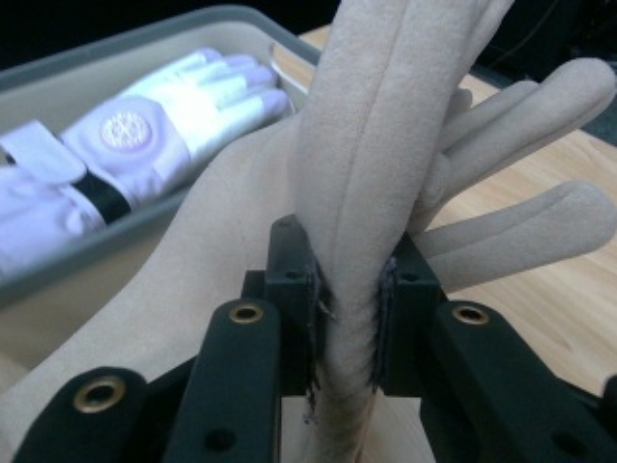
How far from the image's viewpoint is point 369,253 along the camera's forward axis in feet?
0.27

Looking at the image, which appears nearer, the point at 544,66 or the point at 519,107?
the point at 519,107

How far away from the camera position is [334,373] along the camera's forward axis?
0.09m

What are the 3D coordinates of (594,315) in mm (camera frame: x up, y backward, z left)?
(-50, -255, -170)

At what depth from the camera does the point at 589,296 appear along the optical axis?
26.4cm

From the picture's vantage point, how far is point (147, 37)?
0.33 meters

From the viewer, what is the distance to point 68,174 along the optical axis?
0.23 metres

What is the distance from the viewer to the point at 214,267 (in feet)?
0.35

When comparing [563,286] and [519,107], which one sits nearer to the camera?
[519,107]

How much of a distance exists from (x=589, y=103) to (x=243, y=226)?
0.08 m

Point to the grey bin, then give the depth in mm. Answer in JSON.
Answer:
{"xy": [2, 290], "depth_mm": 169}

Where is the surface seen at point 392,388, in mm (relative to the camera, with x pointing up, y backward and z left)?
(-30, -81, -16)

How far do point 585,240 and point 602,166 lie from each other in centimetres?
31.0

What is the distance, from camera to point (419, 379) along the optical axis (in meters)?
0.08

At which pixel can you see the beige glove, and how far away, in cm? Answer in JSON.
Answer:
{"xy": [386, 126], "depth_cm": 7.4}

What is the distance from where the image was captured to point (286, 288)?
0.07 metres

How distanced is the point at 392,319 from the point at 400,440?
0.16 meters

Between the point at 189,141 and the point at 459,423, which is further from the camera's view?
the point at 189,141

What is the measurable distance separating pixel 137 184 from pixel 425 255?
0.18 meters
